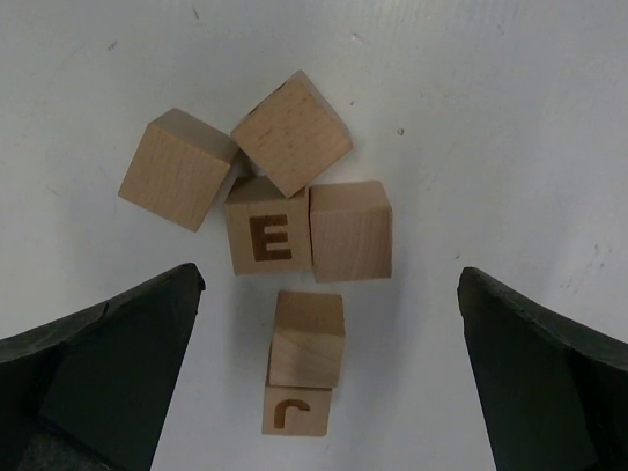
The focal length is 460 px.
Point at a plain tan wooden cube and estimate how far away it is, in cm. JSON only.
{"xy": [184, 157], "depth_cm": 15.1}
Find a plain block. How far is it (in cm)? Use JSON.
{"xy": [351, 214], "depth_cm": 16.4}
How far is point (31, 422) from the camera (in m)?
0.07
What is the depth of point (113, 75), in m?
0.17
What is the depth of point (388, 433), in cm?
25.1
